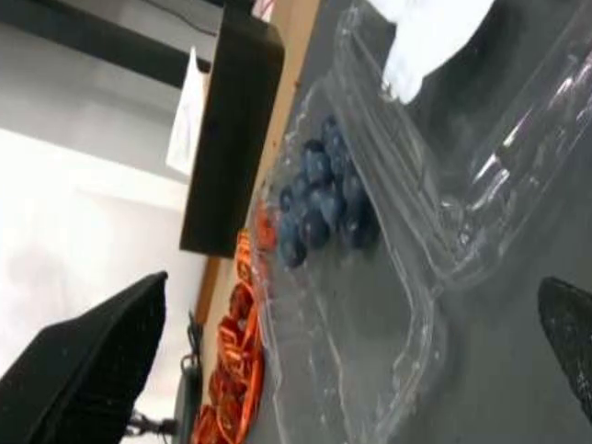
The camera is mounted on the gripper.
distance from camera to the spot at column 59, row 288:
789 millimetres.
the spot at column 172, row 227 camera depth:
734 millimetres.
the spot at column 509, row 207 vs the spot at column 95, row 142 closest:
The spot at column 509, row 207.
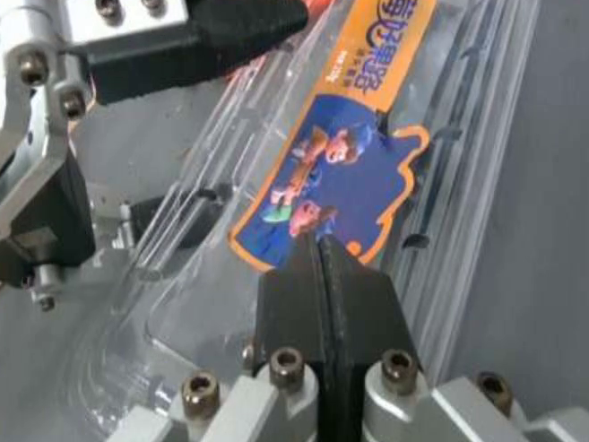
distance from camera to the spot at column 268, row 73:
296 millimetres.
the spot at column 257, row 135 camera depth:
259 millimetres.
the spot at column 575, row 134 vs the spot at column 203, row 256 closest:
The spot at column 575, row 134.
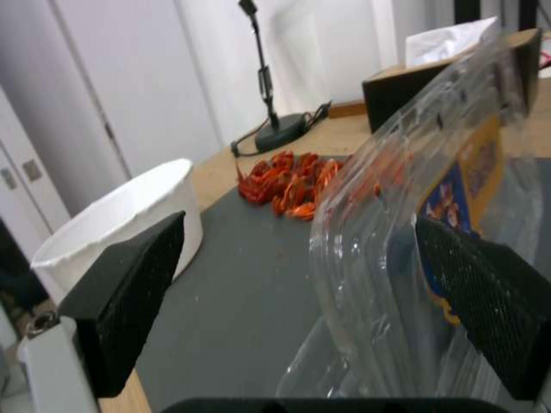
distance from camera to the spot at column 50, row 82:
963 millimetres.
the spot at column 158, row 39 camera depth:
1127 millimetres.
the spot at column 491, row 293 vs the spot at column 264, row 189 closest:
The spot at column 491, row 293.
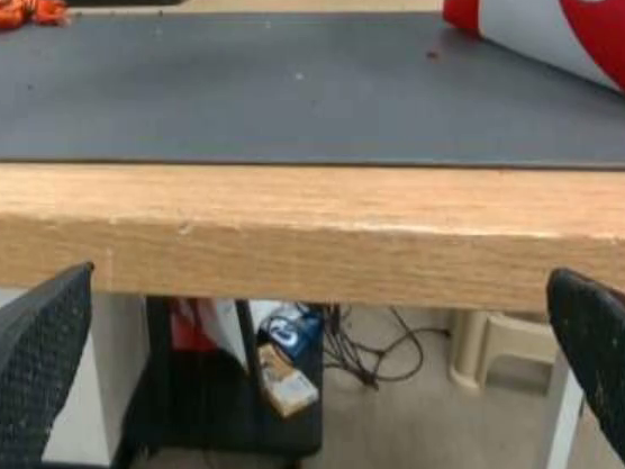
distance from camera to the spot at column 110, row 452:
1131 millimetres.
the spot at column 96, row 460 camera depth:
1125 millimetres.
the spot at column 436, row 107 vs the spot at column 162, row 219 closest:
The spot at column 162, row 219.
